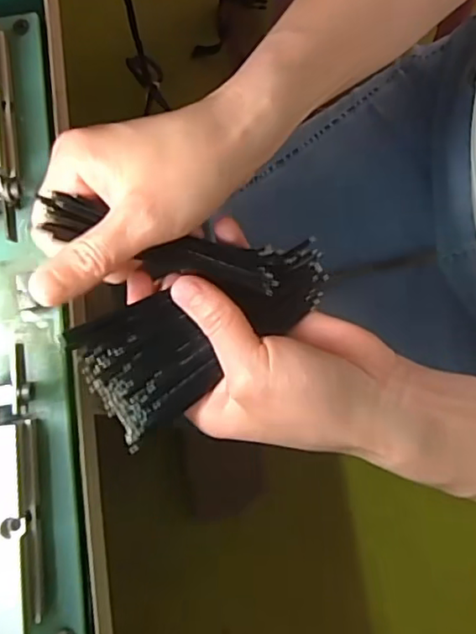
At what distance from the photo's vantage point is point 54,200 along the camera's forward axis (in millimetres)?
228

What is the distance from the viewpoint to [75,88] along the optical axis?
87.2 centimetres

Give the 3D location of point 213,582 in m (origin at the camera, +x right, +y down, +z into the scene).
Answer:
(-0.036, 0.381, 0.962)

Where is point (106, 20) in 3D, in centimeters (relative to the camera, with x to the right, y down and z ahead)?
(-20.7, -47.0, 83.2)

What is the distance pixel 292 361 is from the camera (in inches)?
9.32

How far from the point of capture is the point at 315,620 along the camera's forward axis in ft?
3.13

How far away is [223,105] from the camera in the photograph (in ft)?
0.76

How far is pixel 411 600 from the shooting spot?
967 millimetres

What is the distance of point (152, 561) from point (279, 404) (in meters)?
0.80

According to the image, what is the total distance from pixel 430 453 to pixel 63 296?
16.2 cm

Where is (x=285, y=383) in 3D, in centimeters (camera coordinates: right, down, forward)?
(1.9, 2.2, 23.4)

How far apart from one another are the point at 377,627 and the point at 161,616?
12.61 inches

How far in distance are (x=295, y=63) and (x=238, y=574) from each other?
2.889 feet

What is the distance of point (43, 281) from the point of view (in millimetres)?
214

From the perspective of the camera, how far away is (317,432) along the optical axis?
24.3cm

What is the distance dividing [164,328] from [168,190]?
63mm

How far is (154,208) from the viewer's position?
0.722 feet
